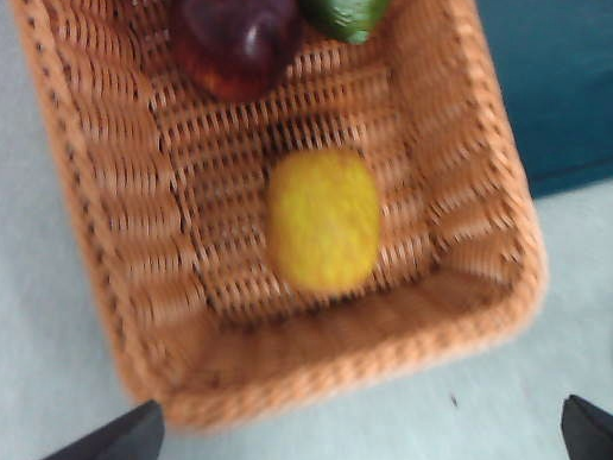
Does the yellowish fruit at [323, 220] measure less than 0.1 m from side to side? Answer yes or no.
yes

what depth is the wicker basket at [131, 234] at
24.3 cm

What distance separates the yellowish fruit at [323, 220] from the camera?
24.6 cm

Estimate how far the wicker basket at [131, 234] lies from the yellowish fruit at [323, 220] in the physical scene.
8.6 cm

